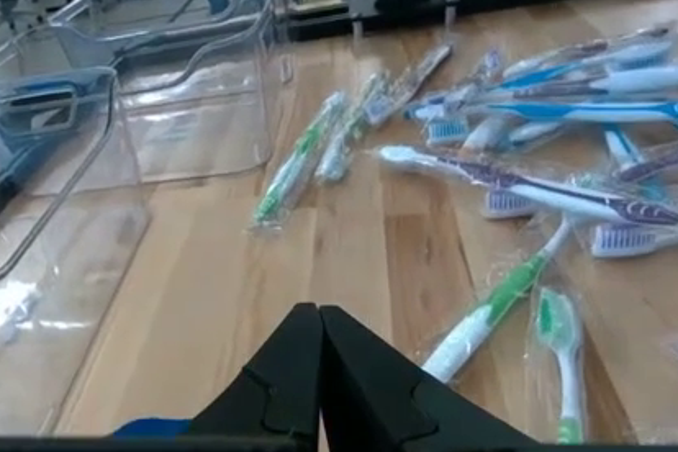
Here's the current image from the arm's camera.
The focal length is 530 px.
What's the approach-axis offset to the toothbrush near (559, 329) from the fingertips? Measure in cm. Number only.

11.3

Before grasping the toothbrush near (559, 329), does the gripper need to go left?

nope

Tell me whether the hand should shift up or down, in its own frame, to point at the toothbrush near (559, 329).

down

